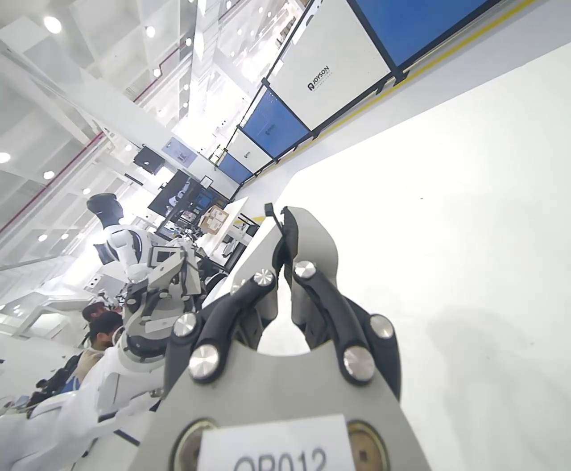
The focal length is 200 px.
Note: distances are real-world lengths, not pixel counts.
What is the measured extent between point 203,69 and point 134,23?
131.5cm

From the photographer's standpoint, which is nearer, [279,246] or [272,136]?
[279,246]

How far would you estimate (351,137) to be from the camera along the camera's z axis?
76.23 inches

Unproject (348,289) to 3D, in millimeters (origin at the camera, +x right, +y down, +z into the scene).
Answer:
(72, 100, 292)

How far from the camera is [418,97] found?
148.0cm

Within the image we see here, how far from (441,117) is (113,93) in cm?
423.3

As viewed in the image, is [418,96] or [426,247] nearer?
[426,247]

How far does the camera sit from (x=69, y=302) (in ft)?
11.722

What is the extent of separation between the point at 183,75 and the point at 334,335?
572.9 centimetres

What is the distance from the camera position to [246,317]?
7.7 centimetres

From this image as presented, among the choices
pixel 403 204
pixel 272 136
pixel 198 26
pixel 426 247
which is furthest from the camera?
pixel 198 26

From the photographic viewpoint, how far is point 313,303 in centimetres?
8.1

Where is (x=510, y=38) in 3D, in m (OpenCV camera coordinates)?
(1.211, -1.053, 1.129)

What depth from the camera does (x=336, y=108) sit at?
2259 mm

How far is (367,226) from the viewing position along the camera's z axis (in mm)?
335

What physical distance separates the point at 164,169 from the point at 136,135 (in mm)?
789

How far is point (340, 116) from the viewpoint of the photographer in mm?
2423

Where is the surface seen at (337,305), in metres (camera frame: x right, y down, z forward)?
(0.014, 0.031, 0.073)

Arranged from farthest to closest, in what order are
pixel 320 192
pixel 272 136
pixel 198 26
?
pixel 198 26 → pixel 272 136 → pixel 320 192

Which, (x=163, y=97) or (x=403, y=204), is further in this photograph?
(x=163, y=97)

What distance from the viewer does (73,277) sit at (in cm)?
400.8

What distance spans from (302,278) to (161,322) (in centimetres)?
24.2
